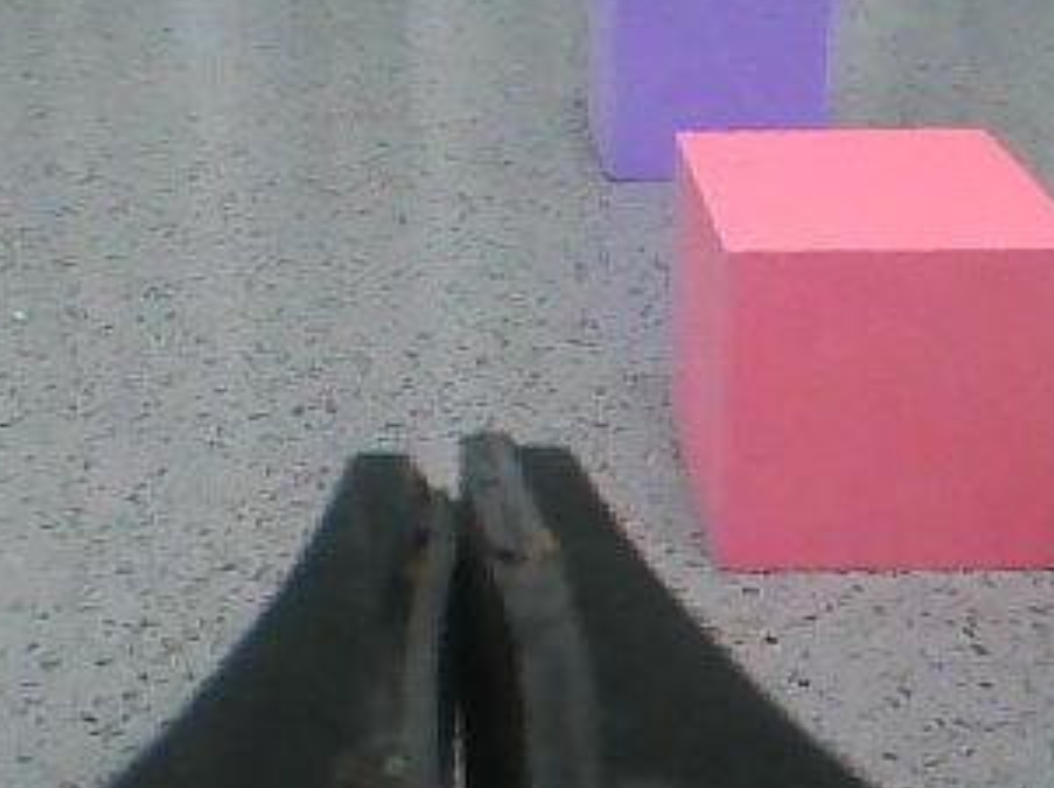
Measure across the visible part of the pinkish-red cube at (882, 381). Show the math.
Actual size ≈ 8.0 cm
Opposite edges: (882, 131), (882, 565)
Size in the image = 565 - 131 = 434 px
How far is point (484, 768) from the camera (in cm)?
10.2
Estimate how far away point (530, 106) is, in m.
0.549
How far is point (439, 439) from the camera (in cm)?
34.2
